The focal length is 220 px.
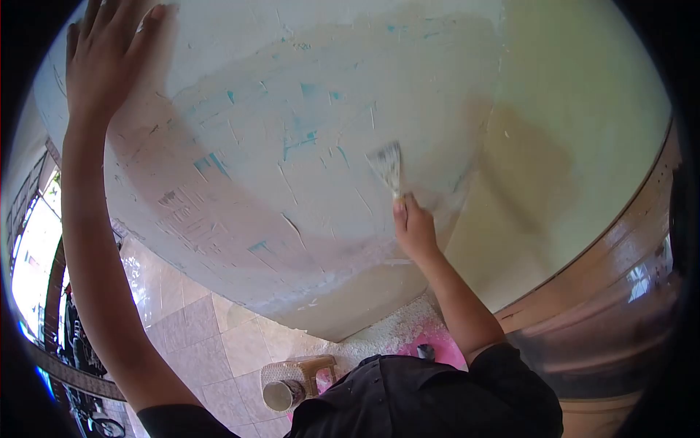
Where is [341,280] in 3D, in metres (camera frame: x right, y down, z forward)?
(-0.017, 0.165, 0.593)

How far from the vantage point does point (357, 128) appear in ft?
0.917

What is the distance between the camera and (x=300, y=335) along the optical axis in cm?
145.0

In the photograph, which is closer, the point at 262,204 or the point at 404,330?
the point at 262,204

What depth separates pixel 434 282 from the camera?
1.199 ft

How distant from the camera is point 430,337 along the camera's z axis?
1.289m

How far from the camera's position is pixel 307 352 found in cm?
136.5

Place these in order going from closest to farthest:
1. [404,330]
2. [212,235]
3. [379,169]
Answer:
[212,235] < [379,169] < [404,330]

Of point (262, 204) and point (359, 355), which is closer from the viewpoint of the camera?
point (262, 204)

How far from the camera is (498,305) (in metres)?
0.674

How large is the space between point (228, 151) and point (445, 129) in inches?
13.96

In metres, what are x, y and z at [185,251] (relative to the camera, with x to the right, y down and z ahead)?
(-0.244, 0.048, 0.268)

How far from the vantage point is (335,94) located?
228 millimetres

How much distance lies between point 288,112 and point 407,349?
148.7 cm

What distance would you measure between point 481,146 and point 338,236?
413mm

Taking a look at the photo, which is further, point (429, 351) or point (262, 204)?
point (429, 351)

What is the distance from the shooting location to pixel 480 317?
31.7 centimetres

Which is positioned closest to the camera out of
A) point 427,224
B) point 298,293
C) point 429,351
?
point 427,224

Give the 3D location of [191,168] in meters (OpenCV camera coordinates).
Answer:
(-0.173, -0.057, 0.199)

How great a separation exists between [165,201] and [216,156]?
0.088m

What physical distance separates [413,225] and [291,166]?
0.750 ft

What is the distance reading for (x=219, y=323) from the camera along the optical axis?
5.097ft

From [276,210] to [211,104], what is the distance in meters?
0.181
